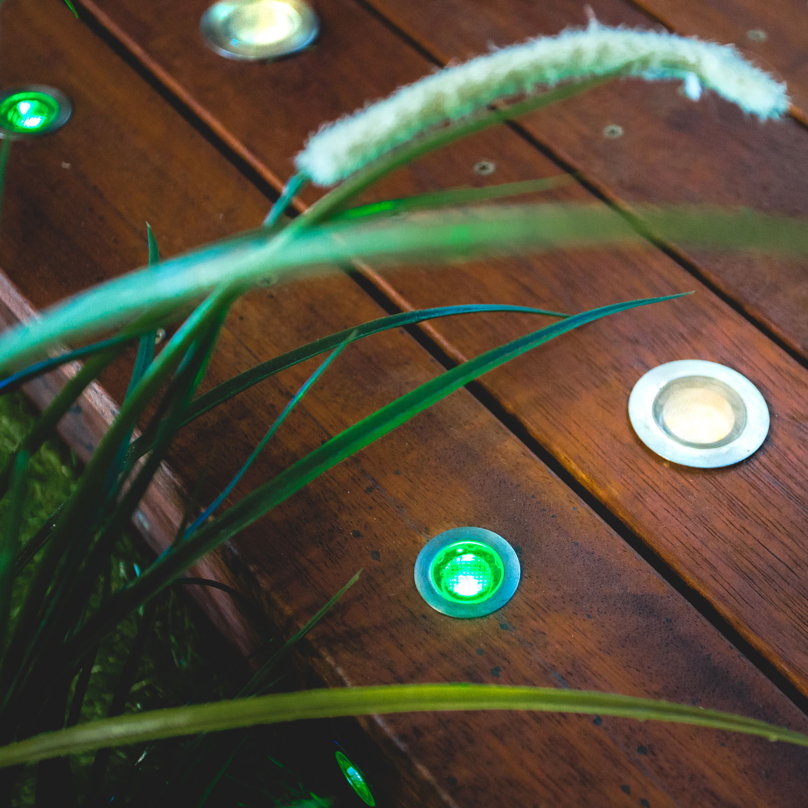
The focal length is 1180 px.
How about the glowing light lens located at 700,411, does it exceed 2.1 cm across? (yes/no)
yes

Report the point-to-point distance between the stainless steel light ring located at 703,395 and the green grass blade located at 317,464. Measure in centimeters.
21.7

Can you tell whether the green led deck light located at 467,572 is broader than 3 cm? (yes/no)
yes

